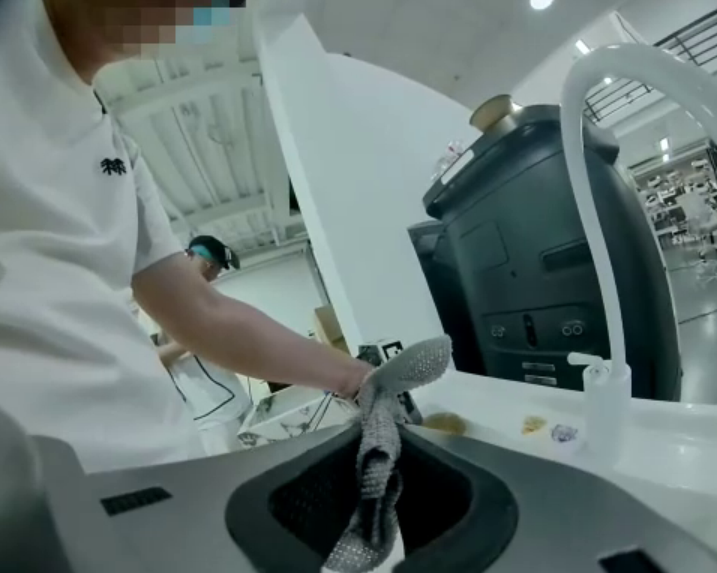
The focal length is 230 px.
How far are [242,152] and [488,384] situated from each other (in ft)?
8.579

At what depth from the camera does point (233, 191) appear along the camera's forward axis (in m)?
2.470

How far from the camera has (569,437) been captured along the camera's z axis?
19.5 cm

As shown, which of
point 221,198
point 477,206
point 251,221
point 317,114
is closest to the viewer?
point 477,206

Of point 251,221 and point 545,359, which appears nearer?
point 545,359

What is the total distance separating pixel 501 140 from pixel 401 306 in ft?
1.510

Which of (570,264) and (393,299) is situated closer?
(570,264)

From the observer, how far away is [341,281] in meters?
0.569

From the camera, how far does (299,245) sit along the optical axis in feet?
11.901

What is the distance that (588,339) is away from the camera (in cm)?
34.1

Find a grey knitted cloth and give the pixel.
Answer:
(411,365)

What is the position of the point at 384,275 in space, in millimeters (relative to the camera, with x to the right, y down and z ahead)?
(69, -31, 603)

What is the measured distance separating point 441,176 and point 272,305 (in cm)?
320.2

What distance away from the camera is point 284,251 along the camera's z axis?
139.20 inches

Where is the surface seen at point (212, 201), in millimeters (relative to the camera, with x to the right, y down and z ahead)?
(-1740, -1042, 2461)

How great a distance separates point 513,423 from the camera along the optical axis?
288mm

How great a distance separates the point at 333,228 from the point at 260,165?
220.6cm

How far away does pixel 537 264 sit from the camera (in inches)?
17.10
